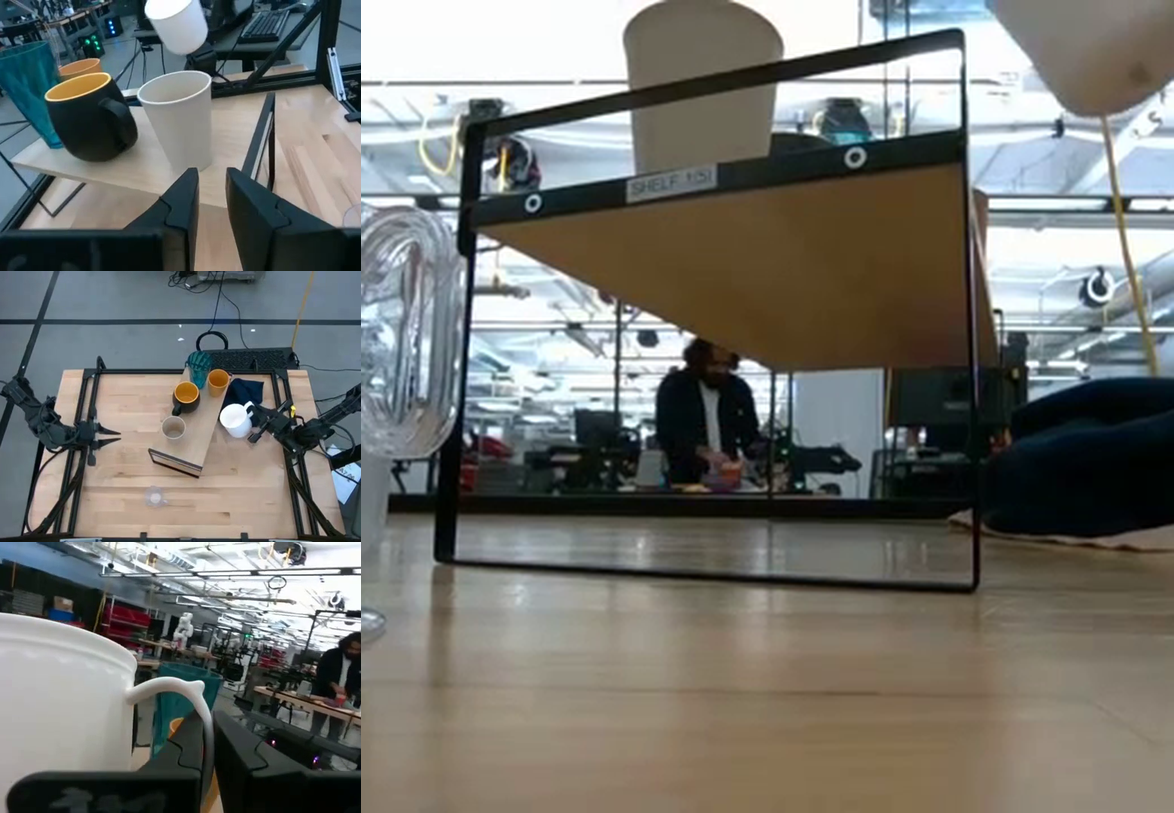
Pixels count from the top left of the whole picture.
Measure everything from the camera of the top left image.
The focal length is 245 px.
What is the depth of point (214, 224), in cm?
41.3
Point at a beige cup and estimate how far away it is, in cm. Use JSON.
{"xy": [178, 117], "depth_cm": 24.4}
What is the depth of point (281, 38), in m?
0.94
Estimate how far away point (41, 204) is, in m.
0.48
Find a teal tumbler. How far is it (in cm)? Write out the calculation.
Pixel: (23, 75)
Edges: (17, 107), (57, 73)
Apparent span = √((57 - 17)² + (107 - 73)²) = 52 px
Real span ≈ 7.8 cm
Distance = focal length × real span / apparent span = 245 × 7.8 / 52 = 36.8 cm
